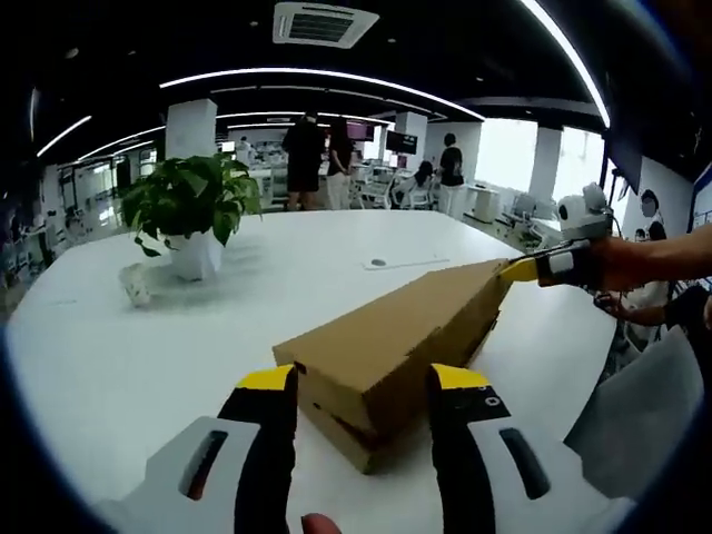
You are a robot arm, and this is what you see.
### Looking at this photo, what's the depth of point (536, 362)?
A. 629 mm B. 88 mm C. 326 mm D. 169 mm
C

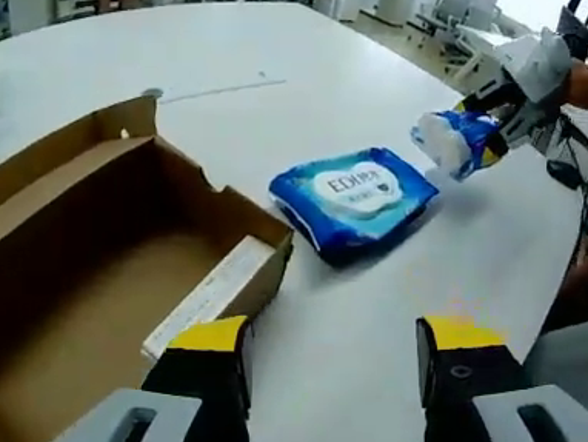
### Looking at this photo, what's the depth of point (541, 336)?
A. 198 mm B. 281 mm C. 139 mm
B

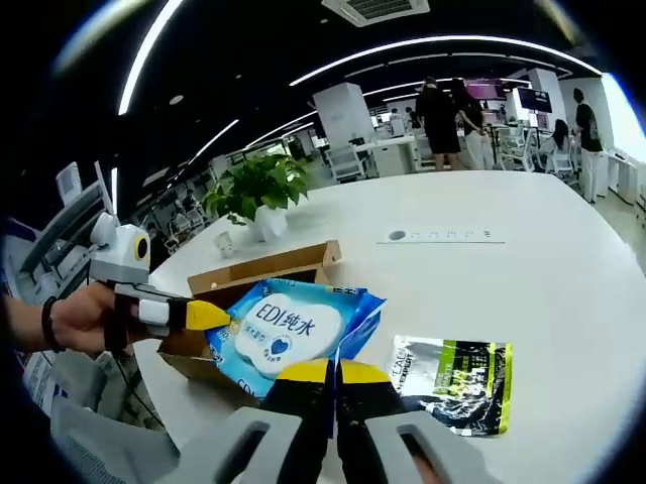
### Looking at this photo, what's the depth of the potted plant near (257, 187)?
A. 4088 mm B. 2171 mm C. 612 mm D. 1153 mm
C

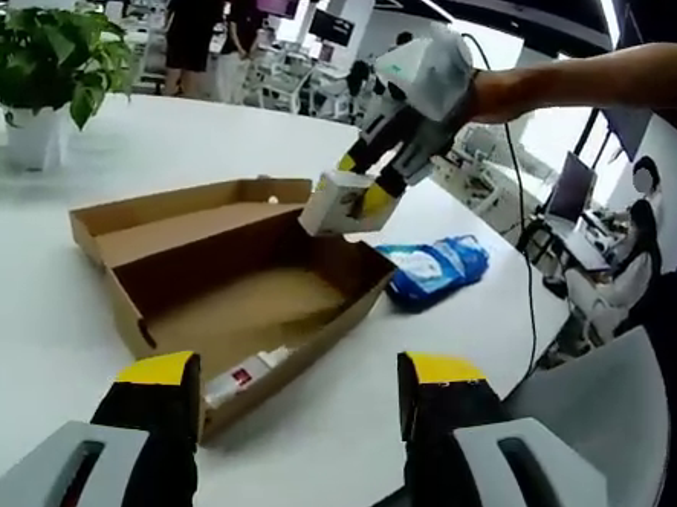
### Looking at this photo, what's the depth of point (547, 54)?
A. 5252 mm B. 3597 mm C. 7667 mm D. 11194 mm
B

